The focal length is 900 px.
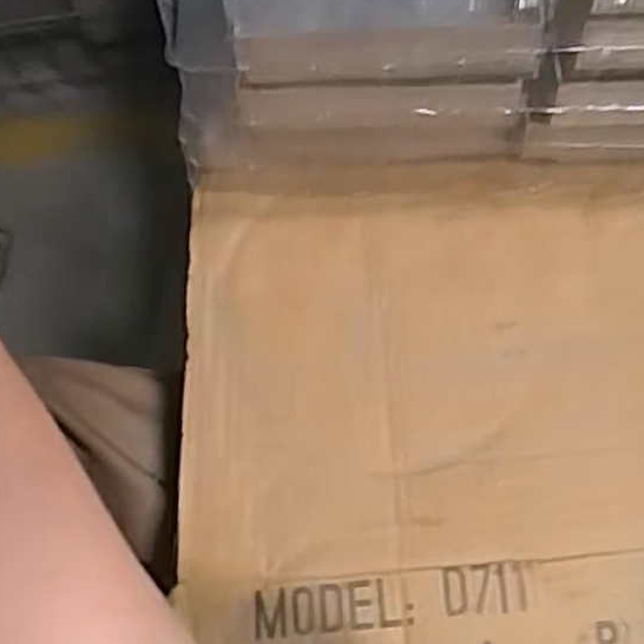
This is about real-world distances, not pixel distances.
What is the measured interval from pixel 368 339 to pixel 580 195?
0.454ft

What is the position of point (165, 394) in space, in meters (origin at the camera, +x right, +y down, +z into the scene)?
(-0.090, 0.042, 0.540)

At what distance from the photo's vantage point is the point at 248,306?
44.8 centimetres

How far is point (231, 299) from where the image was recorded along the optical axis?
451mm

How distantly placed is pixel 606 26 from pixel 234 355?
0.229 metres

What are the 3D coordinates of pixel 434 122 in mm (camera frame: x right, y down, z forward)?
(55, -98, 432)

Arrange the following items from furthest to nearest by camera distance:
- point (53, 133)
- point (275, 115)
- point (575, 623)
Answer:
point (53, 133)
point (275, 115)
point (575, 623)

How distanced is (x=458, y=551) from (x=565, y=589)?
0.159 ft

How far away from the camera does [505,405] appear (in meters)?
0.424

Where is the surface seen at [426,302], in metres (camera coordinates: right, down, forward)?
(0.052, -0.010, 0.443)

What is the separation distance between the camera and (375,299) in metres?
0.445

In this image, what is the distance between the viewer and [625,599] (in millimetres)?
384

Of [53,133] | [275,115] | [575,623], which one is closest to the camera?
[575,623]

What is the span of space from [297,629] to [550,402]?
0.499 ft

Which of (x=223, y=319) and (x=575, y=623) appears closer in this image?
(x=575, y=623)

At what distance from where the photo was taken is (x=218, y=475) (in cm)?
42.6

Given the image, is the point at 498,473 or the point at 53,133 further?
the point at 53,133

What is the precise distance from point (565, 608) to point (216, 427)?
0.177 meters

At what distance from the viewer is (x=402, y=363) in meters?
0.436

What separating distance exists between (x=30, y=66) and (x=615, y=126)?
3.529ft

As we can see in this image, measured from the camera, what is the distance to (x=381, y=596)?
15.51 inches

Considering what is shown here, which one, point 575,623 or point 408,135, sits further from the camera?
point 408,135

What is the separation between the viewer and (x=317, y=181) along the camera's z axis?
0.474 meters
